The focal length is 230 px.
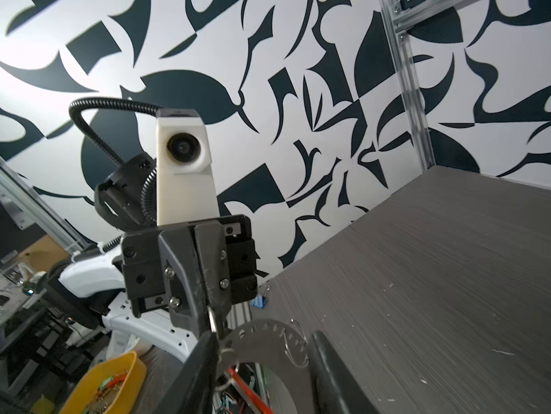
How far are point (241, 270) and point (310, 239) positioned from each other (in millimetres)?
632

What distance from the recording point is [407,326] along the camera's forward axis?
1.438ft

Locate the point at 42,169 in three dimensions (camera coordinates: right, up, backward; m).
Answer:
(-0.579, 0.088, -0.544)

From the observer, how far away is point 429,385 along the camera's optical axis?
0.362 metres

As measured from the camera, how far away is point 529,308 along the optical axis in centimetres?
37.9

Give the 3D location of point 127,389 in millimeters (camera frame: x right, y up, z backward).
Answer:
(-392, -454, -588)

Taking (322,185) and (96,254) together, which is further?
(322,185)

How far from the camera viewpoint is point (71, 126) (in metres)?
0.533

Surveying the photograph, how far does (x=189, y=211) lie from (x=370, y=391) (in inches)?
16.55

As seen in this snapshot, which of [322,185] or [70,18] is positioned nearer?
[70,18]

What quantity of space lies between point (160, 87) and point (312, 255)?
59.5 centimetres

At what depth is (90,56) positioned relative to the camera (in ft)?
1.648

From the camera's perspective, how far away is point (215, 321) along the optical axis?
0.358 ft

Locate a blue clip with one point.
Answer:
(259, 303)

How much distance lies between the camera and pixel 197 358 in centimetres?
7.2

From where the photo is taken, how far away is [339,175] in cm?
76.4

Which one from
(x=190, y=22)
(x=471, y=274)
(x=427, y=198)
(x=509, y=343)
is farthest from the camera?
(x=427, y=198)
